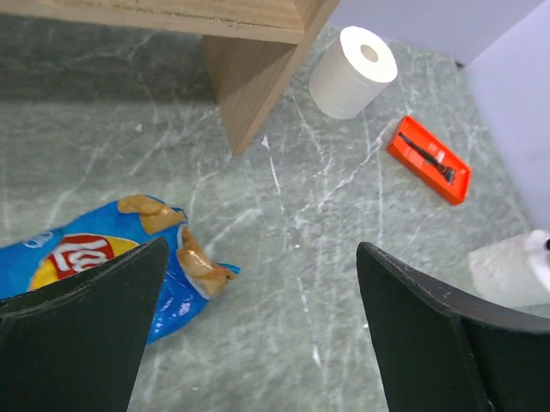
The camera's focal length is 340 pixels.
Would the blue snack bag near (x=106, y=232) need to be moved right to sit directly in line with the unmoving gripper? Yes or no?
Yes.
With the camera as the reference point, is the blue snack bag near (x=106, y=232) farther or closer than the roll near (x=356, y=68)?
closer
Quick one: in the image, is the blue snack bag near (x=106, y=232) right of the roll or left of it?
left
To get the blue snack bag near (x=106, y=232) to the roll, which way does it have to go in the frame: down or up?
up
